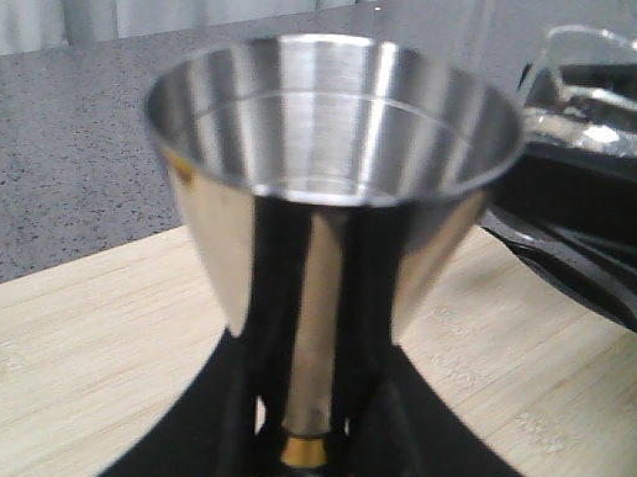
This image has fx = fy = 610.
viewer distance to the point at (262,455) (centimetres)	7.4
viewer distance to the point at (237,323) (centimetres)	8.4
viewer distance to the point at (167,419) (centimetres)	7.5
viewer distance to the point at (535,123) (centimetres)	18.2
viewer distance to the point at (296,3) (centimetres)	68.4
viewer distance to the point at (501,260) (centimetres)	32.6
